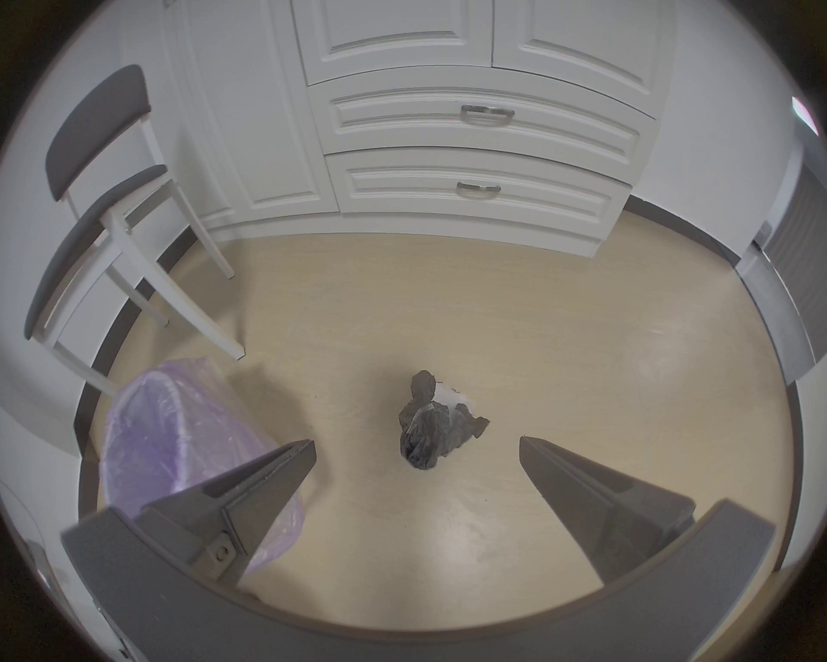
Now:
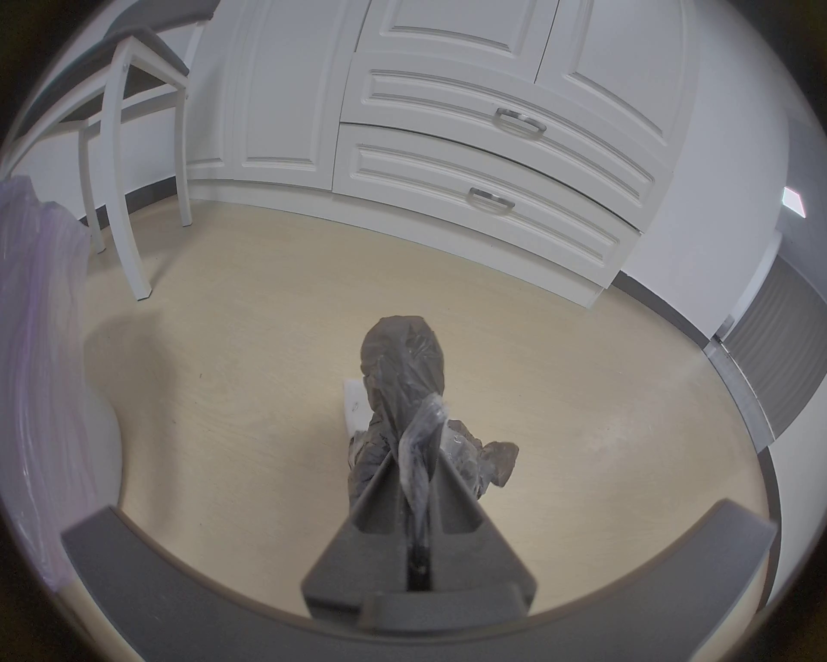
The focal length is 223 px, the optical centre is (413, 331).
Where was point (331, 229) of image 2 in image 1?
[351, 244]
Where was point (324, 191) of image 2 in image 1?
[333, 212]
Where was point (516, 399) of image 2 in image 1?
[507, 368]
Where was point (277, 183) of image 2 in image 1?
[290, 215]
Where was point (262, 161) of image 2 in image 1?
[268, 201]
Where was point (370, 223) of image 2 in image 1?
[381, 228]
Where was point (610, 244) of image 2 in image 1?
[601, 202]
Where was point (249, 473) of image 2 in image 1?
[363, 440]
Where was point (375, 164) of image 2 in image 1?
[369, 182]
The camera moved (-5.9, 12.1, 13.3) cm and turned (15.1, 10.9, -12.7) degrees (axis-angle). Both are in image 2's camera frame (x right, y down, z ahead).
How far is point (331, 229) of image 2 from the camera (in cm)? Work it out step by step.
Match in image 1: (351, 244)
Lens distortion: too large to triangulate
Depth ≈ 53.7 cm
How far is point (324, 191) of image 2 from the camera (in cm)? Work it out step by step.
Match in image 1: (333, 212)
Lens distortion: too large to triangulate
Depth ≈ 53.1 cm
